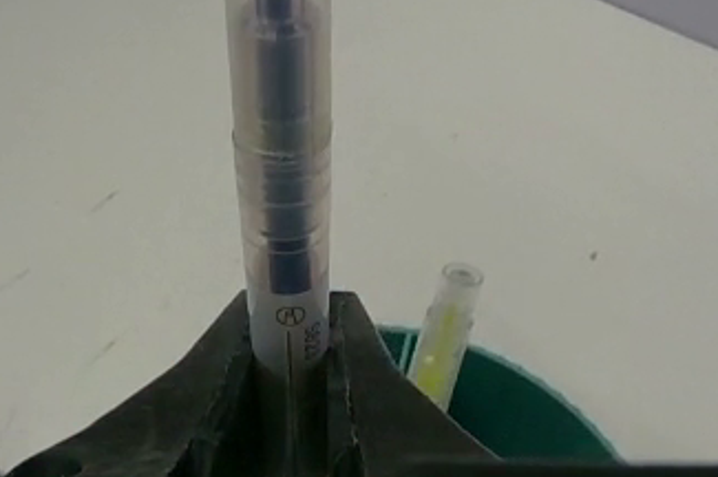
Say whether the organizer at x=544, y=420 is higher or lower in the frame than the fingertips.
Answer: lower
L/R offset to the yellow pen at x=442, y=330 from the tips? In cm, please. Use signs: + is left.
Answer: -2.8
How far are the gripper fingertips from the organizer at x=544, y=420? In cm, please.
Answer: 10.0
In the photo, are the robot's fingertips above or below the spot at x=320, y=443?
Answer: above
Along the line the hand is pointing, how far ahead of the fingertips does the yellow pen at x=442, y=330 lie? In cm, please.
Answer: 0.9
